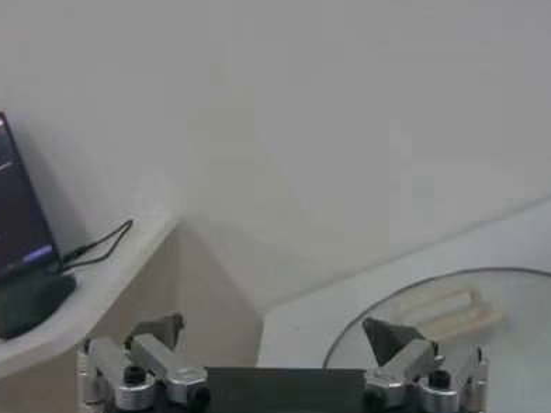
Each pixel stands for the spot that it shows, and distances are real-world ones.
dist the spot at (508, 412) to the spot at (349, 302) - 11.1 inches
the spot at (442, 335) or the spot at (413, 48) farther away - The spot at (413, 48)
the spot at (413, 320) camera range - 18.1 inches
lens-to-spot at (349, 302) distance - 25.1 inches
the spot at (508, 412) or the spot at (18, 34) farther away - The spot at (18, 34)
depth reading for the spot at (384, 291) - 24.6 inches
